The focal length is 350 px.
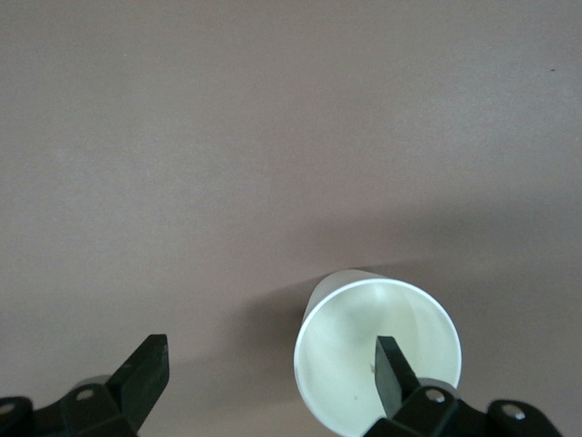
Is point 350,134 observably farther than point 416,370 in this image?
Yes

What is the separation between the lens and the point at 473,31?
234 mm

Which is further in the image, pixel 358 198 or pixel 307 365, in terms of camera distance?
pixel 358 198

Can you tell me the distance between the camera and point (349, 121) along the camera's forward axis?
9.33 inches

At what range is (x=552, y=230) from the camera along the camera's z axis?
23.9 cm

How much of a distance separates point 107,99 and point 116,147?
33 millimetres

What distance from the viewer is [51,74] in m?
0.238

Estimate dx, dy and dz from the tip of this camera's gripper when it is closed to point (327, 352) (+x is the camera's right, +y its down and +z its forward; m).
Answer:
(0.033, 0.024, 0.068)

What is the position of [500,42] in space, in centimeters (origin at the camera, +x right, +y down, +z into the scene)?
(13.9, -12.1, 23.4)

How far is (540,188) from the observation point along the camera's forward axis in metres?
0.238

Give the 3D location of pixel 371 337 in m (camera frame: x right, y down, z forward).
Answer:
(0.053, 0.078, 0.240)

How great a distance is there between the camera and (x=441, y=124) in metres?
0.237

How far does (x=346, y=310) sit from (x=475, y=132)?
5.87 inches

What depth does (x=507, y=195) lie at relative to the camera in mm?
238

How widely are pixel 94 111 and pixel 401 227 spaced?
0.224 metres

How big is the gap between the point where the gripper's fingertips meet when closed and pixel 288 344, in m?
0.082

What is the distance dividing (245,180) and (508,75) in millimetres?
191

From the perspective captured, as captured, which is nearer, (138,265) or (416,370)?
(416,370)

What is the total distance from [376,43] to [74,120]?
0.211 meters

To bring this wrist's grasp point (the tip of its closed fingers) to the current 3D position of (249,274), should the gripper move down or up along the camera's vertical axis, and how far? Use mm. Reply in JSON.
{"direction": "up", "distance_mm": 27}

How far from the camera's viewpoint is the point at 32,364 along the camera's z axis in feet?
0.803

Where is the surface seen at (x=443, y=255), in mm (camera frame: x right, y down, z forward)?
(102, 22, 240)

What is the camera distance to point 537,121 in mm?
236

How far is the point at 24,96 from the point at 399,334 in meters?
0.298

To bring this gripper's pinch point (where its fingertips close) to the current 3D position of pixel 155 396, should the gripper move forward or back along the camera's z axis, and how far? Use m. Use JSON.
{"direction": "back", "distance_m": 0.028}
